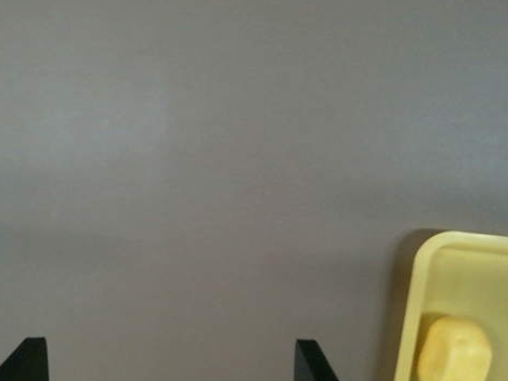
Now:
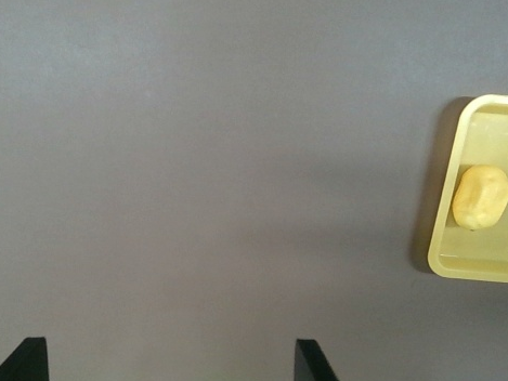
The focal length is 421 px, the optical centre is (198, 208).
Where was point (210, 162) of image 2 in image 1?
[120, 292]
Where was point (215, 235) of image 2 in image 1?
[127, 375]
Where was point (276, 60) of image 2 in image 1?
[191, 180]
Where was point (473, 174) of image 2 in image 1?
[440, 330]
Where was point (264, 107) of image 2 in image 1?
[179, 233]
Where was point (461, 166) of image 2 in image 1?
[425, 313]
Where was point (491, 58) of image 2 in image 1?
[454, 184]
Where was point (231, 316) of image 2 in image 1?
out of view
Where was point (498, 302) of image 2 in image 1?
out of view
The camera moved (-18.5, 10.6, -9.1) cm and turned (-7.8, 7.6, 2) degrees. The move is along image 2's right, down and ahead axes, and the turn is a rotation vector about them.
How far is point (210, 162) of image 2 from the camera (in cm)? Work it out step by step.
In image 1: (120, 292)
Lens distortion: small
With the camera's turn undone = (120, 292) rotated by (7.8, -7.6, -2) degrees = (64, 239)
Disparity in x = 64 − 210 = -146 px
Pixels from centre = 64 − 198 = -134 px
Depth = (focal length × move right − pixels from centre × move ahead) ÷ disparity = (421 × (-18.5) − (-134) × (-9.1)) ÷ (-146) = (-7788.5 − 1219.4) ÷ (-146) = -9007.9 ÷ (-146) = 61.7 cm
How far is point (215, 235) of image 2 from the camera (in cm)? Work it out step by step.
In image 1: (127, 375)
Lens distortion: small
With the camera's turn undone = (127, 375) rotated by (7.8, -7.6, -2) degrees = (77, 319)
Disparity in x = 77 − 215 = -138 px
Pixels from centre = 77 − 198 = -121 px
Depth = (focal length × move right − pixels from centre × move ahead) ÷ disparity = (421 × (-18.5) − (-121) × (-9.1)) ÷ (-138) = (-7788.5 − 1101.1) ÷ (-138) = -8889.6 ÷ (-138) = 64.4 cm
